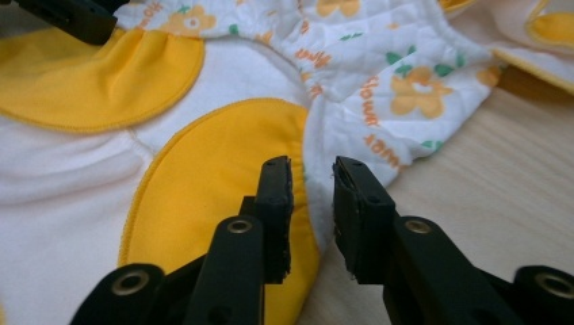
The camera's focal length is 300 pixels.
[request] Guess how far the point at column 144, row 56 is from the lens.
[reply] 162 millimetres
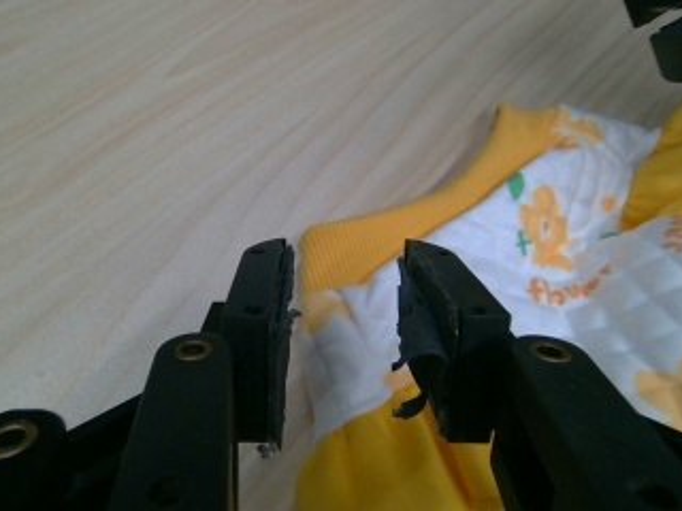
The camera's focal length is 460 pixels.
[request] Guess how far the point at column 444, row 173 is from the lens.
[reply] 185 millimetres
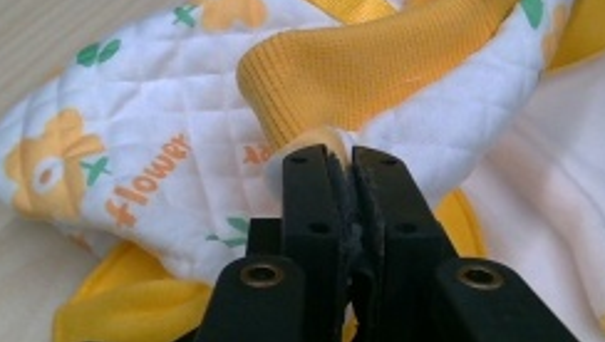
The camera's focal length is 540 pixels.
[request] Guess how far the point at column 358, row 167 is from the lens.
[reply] 95 millimetres
